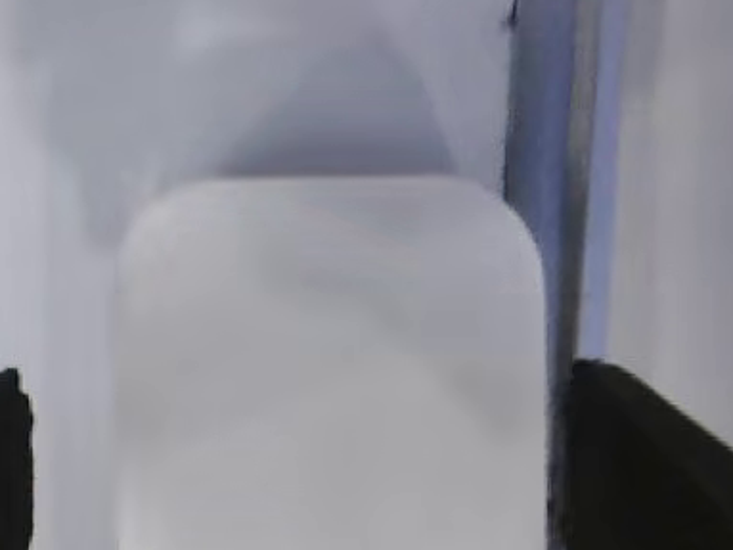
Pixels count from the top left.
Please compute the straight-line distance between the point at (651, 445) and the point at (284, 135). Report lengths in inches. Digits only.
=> 3.5
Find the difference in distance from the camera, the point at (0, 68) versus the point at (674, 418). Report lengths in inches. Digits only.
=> 2.0
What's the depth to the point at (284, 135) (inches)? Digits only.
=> 6.4
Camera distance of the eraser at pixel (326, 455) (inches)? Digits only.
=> 5.6
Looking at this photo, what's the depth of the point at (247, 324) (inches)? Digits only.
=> 5.5
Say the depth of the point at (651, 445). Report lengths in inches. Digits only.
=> 3.9
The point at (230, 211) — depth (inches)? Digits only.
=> 5.4
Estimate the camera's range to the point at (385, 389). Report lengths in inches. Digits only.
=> 5.6
